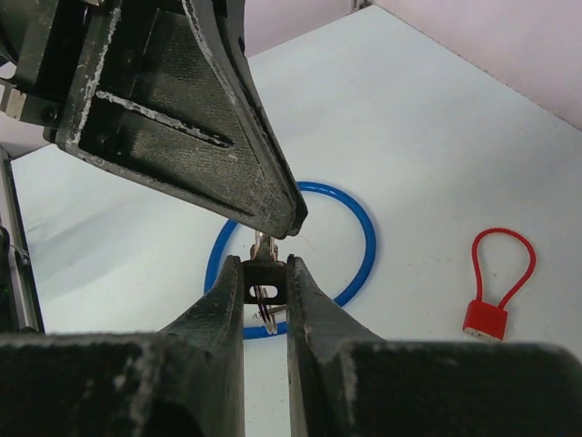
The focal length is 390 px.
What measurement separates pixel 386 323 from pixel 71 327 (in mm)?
344

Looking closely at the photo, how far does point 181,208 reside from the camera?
1.658 feet

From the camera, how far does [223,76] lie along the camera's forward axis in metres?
0.130

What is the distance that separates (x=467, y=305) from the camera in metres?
0.407

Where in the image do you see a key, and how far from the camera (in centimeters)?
[264,279], 13.4 centimeters

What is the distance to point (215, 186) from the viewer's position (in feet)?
0.447

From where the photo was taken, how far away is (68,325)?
16.70 inches

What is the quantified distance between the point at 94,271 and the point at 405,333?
14.29 inches

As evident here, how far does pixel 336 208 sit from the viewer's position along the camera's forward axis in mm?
487

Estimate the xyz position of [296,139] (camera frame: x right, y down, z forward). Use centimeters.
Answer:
(0.8, -11.3, 56.3)

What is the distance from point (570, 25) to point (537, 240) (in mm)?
272

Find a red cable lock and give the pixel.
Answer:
(486, 319)

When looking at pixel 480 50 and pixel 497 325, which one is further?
pixel 480 50

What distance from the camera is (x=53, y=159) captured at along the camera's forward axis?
580 mm

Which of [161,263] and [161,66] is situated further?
[161,263]

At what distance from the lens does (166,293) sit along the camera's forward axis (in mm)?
438

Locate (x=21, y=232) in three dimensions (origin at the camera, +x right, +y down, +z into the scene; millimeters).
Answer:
(-367, 19, 509)

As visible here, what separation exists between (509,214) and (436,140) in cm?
13.7

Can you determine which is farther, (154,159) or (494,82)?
(494,82)
